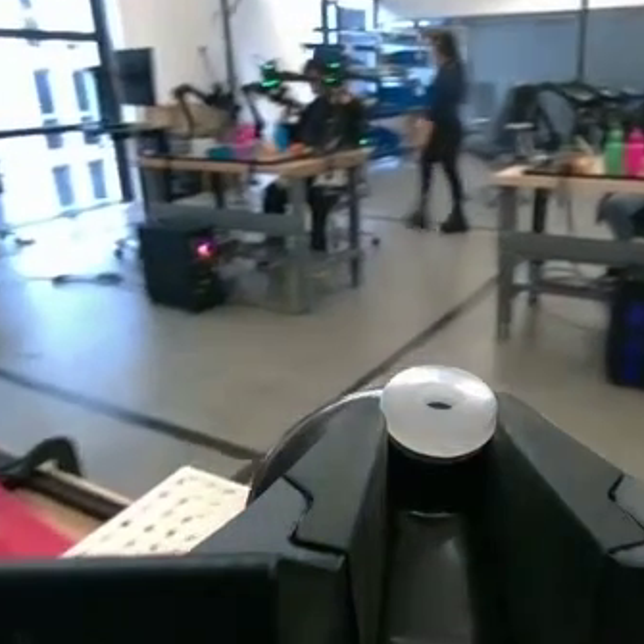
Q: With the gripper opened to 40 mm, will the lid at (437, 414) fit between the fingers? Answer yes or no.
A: Yes
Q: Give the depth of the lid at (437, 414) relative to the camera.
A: 3.8 in
